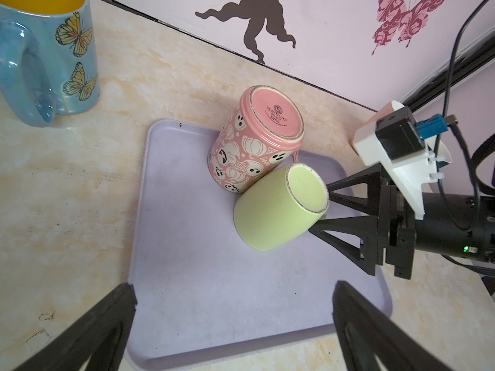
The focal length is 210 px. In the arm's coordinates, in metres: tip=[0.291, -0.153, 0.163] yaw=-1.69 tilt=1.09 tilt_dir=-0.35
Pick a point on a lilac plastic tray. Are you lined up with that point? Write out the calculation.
Lilac plastic tray: pixel (188, 289)
Where the gripper would land if lowered straight down: (172, 308)
Offset right in the picture ≈ 0.014 m
Offset up in the picture ≈ 0.017 m
Picture right, in the arm's axes = (cos(yaw), sin(yaw)) = (cos(-1.69), sin(-1.69)) = (-0.119, -0.993)
Picture up, in the arm's axes = (-sin(yaw), cos(yaw)) = (0.993, -0.119)
Move = offset right * picture right + offset up * picture up = 0.014 * (-0.119, -0.993) + 0.017 * (0.993, -0.119) = (0.015, -0.016) m
Goal = tip + move = (0.291, -0.153) + (0.015, -0.016) = (0.306, -0.169) m
Length of the move = sqrt(0.015^2 + (-0.016)^2) = 0.022 m
Lined up (within 0.02 m)? 0.022 >= 0.02, so no
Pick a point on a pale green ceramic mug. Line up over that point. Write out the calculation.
Pale green ceramic mug: pixel (278, 209)
Where the gripper would land if lowered straight down: (172, 308)
Offset right in the picture ≈ 0.083 m
Offset up in the picture ≈ 0.084 m
Picture right, in the arm's axes = (cos(yaw), sin(yaw)) = (cos(-1.69), sin(-1.69)) = (-0.119, -0.993)
Picture up, in the arm's axes = (-sin(yaw), cos(yaw)) = (0.993, -0.119)
Move = offset right * picture right + offset up * picture up = 0.083 * (-0.119, -0.993) + 0.084 * (0.993, -0.119) = (0.074, -0.092) m
Goal = tip + move = (0.291, -0.153) + (0.074, -0.092) = (0.365, -0.245) m
Length of the move = sqrt(0.074^2 + (-0.092)^2) = 0.118 m
Lined up to begin with (within 0.02 m)? 0.118 >= 0.02, so no
